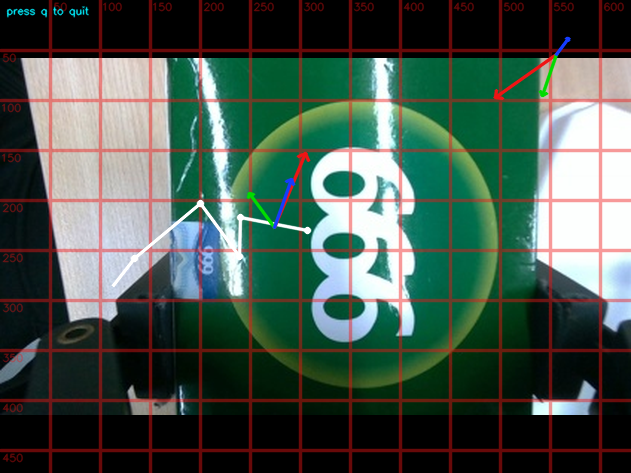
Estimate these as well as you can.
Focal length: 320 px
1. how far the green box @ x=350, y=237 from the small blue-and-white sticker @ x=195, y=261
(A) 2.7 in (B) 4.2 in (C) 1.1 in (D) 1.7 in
C
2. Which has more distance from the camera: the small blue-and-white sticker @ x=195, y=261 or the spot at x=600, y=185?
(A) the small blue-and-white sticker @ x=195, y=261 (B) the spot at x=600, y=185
B
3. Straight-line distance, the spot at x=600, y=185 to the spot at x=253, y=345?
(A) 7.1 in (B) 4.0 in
A
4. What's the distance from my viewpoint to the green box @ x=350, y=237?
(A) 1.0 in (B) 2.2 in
B
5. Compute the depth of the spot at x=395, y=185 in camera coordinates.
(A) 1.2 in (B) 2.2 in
B
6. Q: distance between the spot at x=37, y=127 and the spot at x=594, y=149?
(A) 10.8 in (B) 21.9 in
A
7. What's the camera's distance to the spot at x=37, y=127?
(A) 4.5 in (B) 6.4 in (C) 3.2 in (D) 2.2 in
B
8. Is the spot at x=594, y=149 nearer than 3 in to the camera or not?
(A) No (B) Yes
A
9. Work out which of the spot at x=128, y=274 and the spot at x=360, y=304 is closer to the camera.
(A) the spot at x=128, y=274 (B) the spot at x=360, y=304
B
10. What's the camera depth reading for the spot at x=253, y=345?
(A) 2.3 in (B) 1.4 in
A
